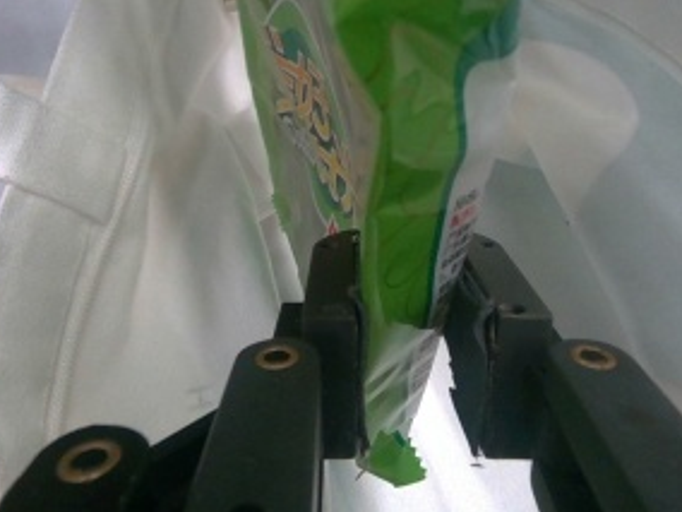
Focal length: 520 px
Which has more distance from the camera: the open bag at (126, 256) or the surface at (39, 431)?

The open bag at (126, 256)

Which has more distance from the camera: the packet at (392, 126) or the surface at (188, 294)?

The surface at (188, 294)

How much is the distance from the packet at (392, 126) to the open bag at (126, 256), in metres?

0.134 metres

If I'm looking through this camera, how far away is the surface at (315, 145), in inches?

4.0 inches

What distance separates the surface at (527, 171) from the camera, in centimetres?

24.3 centimetres

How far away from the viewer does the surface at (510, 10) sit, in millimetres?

55 millimetres

